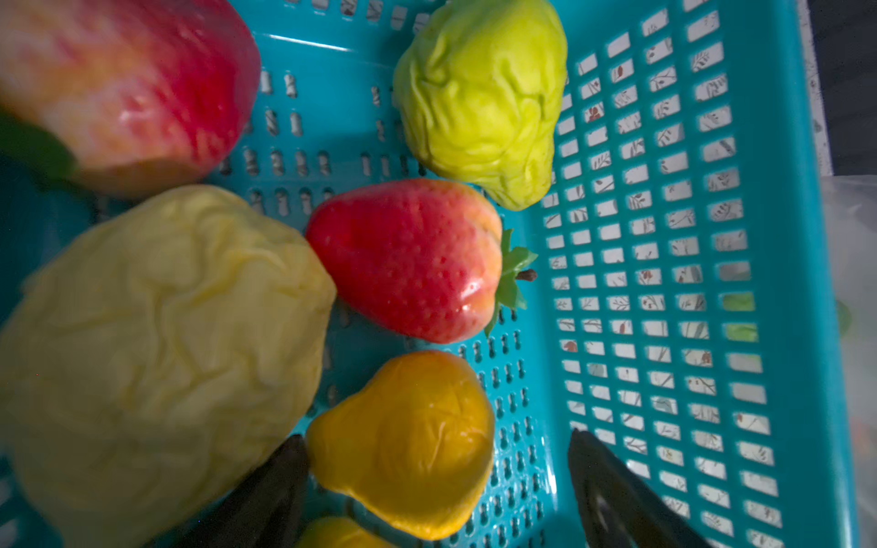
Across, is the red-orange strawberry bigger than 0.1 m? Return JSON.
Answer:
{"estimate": false}
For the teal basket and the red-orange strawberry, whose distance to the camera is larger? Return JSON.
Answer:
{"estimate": "teal basket"}
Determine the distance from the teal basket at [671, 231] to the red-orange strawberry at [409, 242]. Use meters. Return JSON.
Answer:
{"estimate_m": 0.108}
